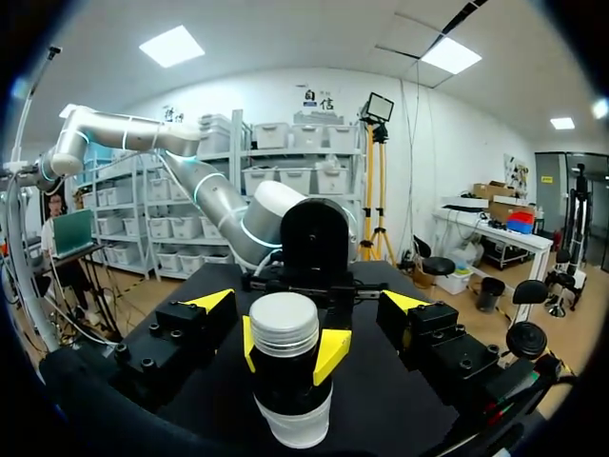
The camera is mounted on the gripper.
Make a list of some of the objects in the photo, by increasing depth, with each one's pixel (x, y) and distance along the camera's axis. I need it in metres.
white plastic storage bin: [214, 140], 1.555 m
white plastic storage bin: [454, 284], 1.602 m
white plastic storage bin: [267, 135], 1.606 m
white plastic storage bin: [190, 261], 1.622 m
white plastic storage bin: [253, 176], 1.645 m
white plastic storage bin: [159, 188], 1.651 m
white plastic storage bin: [186, 227], 1.653 m
white plastic storage bin: [342, 138], 1.668 m
white plastic storage bin: [168, 258], 1.671 m
white plastic storage bin: [299, 179], 1.674 m
white plastic storage bin: [304, 135], 1.680 m
white plastic storage bin: [159, 228], 1.683 m
white plastic storage bin: [330, 181], 1.690 m
white plastic storage bin: [210, 231], 1.698 m

